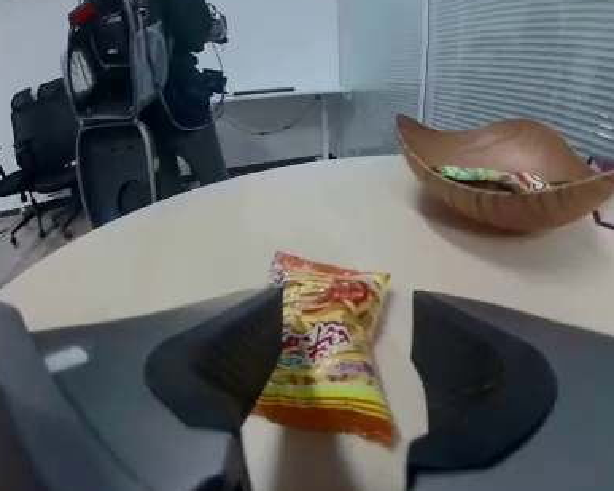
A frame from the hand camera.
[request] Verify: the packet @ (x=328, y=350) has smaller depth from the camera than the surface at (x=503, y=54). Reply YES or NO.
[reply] YES
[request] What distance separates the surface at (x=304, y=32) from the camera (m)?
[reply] 1.355 meters
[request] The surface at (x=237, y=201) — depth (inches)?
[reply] 12.1 inches
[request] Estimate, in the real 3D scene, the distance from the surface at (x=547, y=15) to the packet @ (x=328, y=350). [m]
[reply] 0.825 meters
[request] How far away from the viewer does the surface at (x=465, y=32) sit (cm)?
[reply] 48.3 centimeters
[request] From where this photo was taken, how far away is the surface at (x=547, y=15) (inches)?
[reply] 8.8 inches
